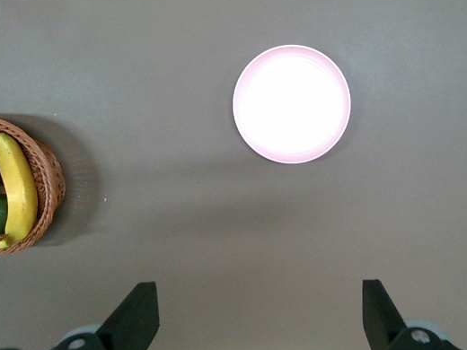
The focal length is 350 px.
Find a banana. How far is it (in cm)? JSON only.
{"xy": [14, 170], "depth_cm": 59.0}
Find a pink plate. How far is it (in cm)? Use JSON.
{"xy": [292, 98], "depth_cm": 59.2}
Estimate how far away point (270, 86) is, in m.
0.591
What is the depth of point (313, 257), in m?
0.643
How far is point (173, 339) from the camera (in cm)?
68.8
